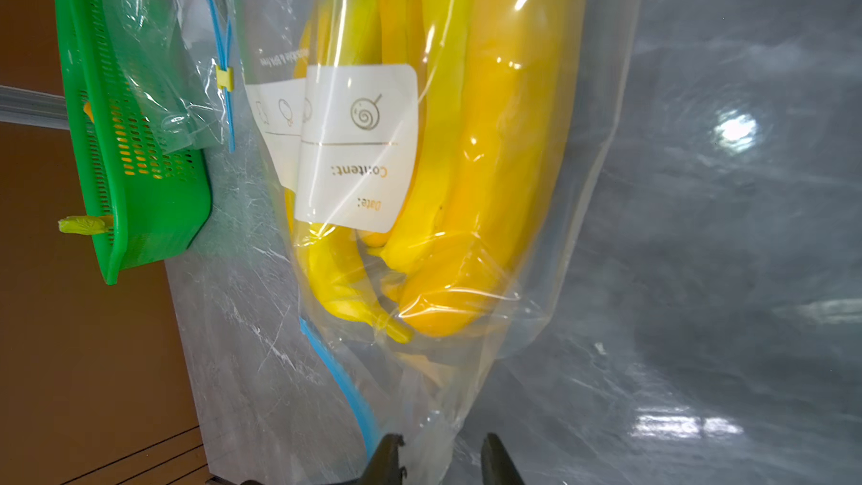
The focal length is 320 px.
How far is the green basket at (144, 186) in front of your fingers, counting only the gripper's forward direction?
~29.4 cm
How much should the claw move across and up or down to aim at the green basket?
left 33.6 cm; up 0.4 cm
